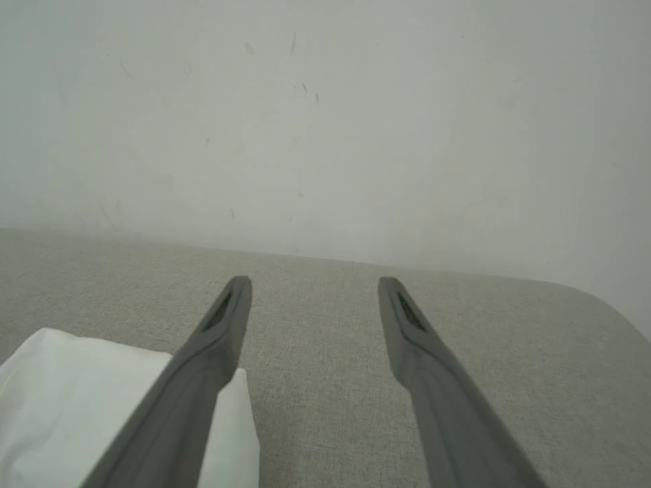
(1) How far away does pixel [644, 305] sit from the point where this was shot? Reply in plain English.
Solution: Measured from the camera, pixel [644, 305] is 59.6 centimeters away.
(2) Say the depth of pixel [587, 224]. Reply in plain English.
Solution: The estimated depth of pixel [587, 224] from the camera is 53.2 centimeters.
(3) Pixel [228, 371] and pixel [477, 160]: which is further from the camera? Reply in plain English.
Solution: Depth comparison of pixel [228, 371] and pixel [477, 160]: the farther is pixel [477, 160].
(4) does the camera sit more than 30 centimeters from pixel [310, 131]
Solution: yes
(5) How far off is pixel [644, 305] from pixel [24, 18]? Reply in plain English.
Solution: The actual distance between pixel [24, 18] and pixel [644, 305] is close to 111.8 centimeters.
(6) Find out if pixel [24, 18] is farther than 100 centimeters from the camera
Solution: no
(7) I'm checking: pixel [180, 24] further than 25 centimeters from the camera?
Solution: yes
